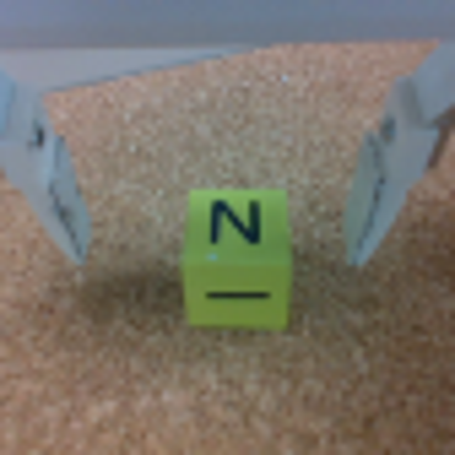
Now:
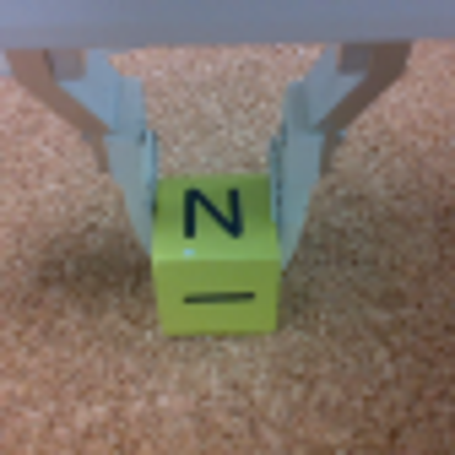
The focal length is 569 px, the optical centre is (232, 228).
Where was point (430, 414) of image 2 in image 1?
[399, 404]
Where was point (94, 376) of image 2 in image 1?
[104, 375]
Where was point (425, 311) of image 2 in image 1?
[396, 314]
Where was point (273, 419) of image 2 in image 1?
[264, 411]
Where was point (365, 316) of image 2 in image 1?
[344, 320]
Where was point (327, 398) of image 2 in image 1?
[311, 391]
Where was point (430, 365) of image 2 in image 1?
[399, 362]
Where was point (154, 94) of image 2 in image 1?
[150, 116]
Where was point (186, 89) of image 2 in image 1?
[180, 111]
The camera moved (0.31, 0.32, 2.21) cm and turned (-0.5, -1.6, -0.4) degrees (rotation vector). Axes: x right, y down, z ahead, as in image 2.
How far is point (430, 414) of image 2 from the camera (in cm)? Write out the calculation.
In image 1: (399, 404)
Lens distortion: small
Corrected for the turn = (399, 404) rotated by (0.5, 1.6, 0.4) degrees = (415, 401)
Disparity in x = 415 − 430 = -15 px
Pixels from centre = 415 − 232 = 183 px
Depth = (focal length × move right − pixels from centre × move ahead) ÷ disparity = (569 × 0.31 − 183 × 2.21) ÷ (-15) = (176.39 − 404.43) ÷ (-15) = -228.04 ÷ (-15) = 15.2 cm
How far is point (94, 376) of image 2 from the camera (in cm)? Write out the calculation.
In image 1: (104, 375)
Lens distortion: small
Corrected for the turn = (104, 375) rotated by (0.5, 1.6, 0.4) degrees = (120, 368)
Disparity in x = 120 − 94 = 26 px
Pixels from centre = 120 − 232 = -112 px
Depth = (focal length × move right − pixels from centre × move ahead) ÷ disparity = (569 × 0.31 − (-112) × 2.21) ÷ 26 = (176.39 − (-247.52)) ÷ 26 = 423.91 ÷ 26 = 16.3 cm
